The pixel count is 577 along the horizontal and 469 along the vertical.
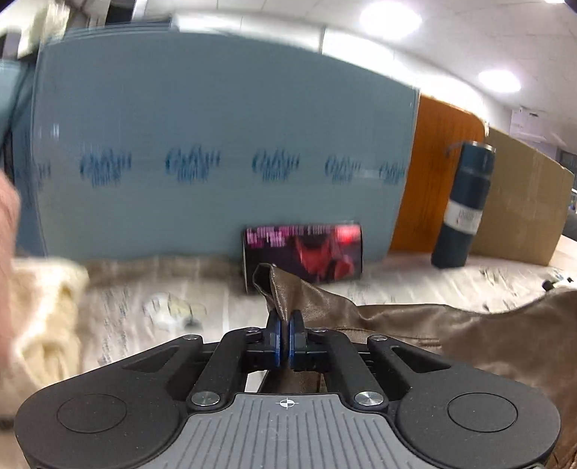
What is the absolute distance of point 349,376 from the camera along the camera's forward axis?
67mm

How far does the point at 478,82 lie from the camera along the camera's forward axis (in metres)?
3.517

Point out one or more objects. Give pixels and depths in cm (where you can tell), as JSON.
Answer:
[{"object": "dark blue flask", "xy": [464, 204], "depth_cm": 38.0}, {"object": "blue cardboard box", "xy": [213, 141], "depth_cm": 25.2}, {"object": "brown leather-like garment", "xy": [456, 335]}, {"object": "phone", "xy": [305, 255], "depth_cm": 31.2}]

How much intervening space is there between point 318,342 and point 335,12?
12.821 ft

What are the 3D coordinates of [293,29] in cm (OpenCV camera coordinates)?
(6.8, -286.0, 310.9)

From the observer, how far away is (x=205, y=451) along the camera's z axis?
0.040m

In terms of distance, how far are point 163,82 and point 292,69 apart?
0.130 m

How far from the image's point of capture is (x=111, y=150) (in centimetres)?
21.2

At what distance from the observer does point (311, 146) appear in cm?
29.8

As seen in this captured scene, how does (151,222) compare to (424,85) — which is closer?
(151,222)

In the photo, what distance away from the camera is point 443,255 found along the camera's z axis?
41.7cm

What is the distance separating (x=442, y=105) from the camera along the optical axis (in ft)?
1.216

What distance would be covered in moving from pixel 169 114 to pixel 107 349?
205 millimetres

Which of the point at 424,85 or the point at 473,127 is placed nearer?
the point at 473,127

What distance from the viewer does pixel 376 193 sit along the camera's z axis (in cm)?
36.4

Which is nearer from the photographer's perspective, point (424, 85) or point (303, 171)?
point (303, 171)

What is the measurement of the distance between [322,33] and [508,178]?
12.748ft

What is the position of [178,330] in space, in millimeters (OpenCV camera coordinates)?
(-81, 69, 185)
